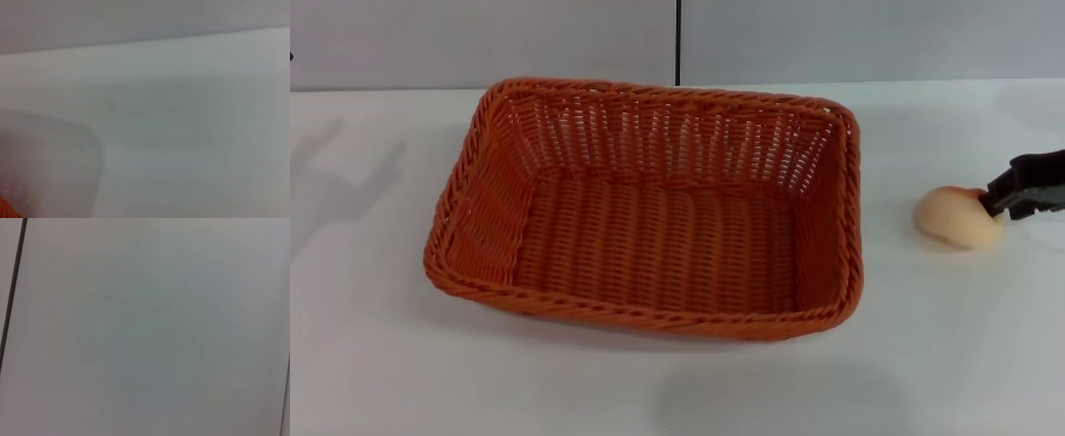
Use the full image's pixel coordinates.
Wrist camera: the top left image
Q1. Can you tell how far the basket @ (x=62, y=174) is from the camera? A rough figure will do. Write numbers in words.
A1. ten inches

Q2. how far away is the surface at (x=78, y=76) from the camera in this shot
A rough figure will do. Write numbers in words.
A2. eleven inches

Q3. Give me the range from the camera to the surface at (x=286, y=165). A rough figure will do. Write numbers in words.
A3. eight inches

